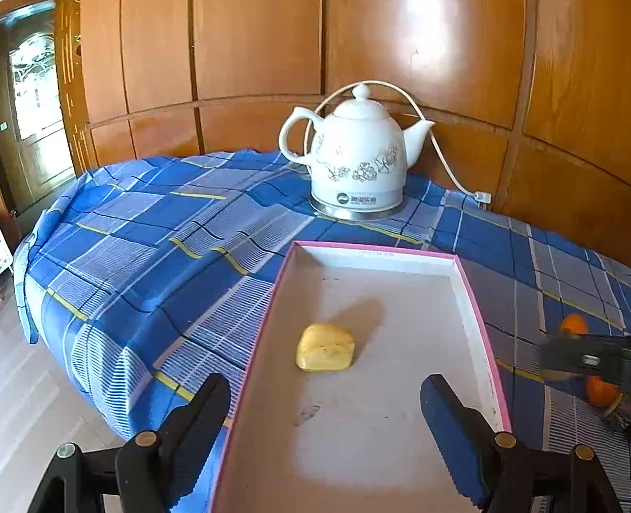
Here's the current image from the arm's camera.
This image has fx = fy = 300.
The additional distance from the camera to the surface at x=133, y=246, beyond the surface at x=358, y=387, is 19.0 cm.
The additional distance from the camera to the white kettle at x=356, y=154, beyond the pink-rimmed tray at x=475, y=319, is 15.5 cm.
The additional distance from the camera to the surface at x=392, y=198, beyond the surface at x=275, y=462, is 27.4 cm.
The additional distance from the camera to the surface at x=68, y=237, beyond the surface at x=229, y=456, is 30.9 cm.
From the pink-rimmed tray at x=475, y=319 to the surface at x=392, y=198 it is 24.8 cm.
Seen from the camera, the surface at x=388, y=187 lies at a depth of 42.2 cm.
